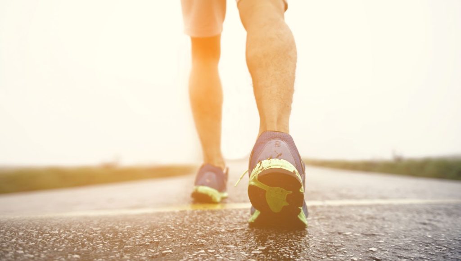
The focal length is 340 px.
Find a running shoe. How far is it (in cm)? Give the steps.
Location: (277, 182)
Endpoints: (272, 132), (281, 226)
Size in the image = sqrt((281 - 272)^2 + (226 - 132)^2) = 94 px
Real size ≈ 15.0 cm
Distance from the camera = focal length * real size / size in the image = 340 * 15.0 / 94 = 54.3 cm
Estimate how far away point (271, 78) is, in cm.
57.6
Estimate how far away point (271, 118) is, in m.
0.568
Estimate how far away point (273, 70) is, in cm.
57.9
